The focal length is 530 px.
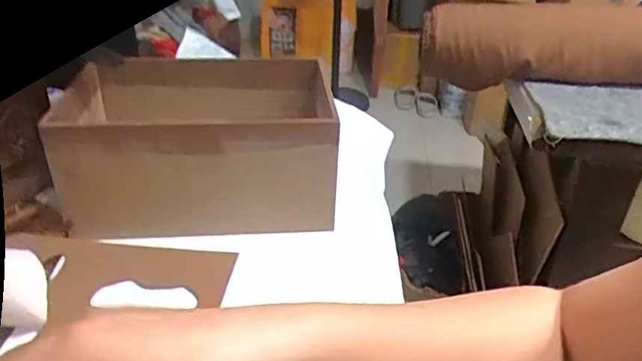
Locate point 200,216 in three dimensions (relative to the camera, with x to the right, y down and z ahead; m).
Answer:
(-0.119, 0.035, 0.521)

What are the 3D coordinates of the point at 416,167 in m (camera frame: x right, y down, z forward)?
(0.372, -0.051, 2.061)

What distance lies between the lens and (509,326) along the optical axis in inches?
12.96

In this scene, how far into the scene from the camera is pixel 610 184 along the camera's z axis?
88.7 cm

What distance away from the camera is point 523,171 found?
1.048 meters

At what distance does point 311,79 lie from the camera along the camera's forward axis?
613mm

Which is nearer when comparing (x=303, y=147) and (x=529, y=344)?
(x=529, y=344)

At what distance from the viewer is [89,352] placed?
9.35 inches

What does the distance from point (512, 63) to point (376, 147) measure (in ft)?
0.890

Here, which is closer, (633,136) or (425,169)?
(633,136)

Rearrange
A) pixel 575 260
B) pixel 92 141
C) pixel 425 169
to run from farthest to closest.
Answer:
pixel 425 169 > pixel 575 260 > pixel 92 141

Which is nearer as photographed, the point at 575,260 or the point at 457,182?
the point at 575,260

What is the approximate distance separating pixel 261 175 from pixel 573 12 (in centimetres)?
60.5

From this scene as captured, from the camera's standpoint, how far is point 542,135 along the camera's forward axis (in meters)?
0.767

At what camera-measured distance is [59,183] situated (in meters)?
0.482

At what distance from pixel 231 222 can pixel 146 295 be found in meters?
0.109

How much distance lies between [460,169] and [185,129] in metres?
1.724

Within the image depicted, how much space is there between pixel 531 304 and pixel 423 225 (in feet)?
3.262

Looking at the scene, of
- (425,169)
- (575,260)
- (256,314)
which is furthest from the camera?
(425,169)

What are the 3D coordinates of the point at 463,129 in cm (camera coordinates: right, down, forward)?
(58.5, -20.7, 217.4)

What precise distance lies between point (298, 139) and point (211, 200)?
10.7 cm

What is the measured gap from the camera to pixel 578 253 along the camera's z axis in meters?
0.969

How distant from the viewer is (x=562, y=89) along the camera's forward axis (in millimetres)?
830
